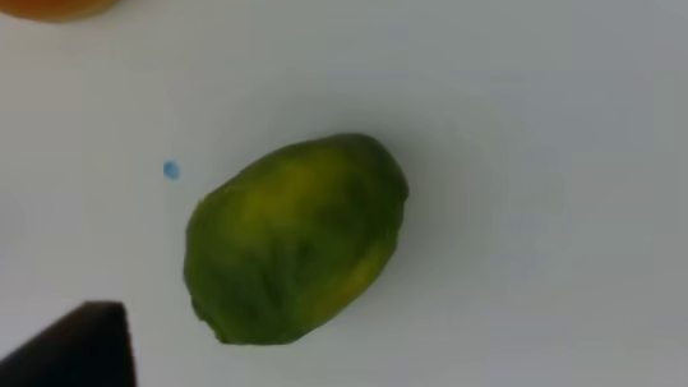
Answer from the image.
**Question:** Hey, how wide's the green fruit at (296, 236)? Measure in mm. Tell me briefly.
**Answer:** The green fruit at (296, 236) is approximately 61 mm in width.

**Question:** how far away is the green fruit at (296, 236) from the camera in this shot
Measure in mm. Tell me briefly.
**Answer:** The distance between the lens and the green fruit at (296, 236) is 252 mm.

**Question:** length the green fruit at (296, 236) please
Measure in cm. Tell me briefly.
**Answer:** The estimate for the length of the green fruit at (296, 236) is 8.8 cm.

